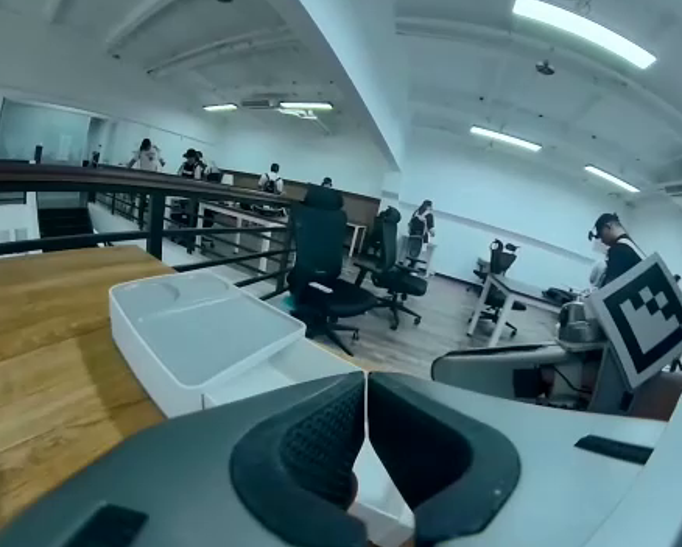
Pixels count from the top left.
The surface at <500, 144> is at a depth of 13 feet.
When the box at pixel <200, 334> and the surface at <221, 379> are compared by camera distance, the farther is the box at pixel <200, 334>.
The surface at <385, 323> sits 8 feet from the camera.
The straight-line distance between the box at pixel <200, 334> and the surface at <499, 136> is 15 feet.
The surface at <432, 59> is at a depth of 8 feet.
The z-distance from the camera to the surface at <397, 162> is 14 feet.
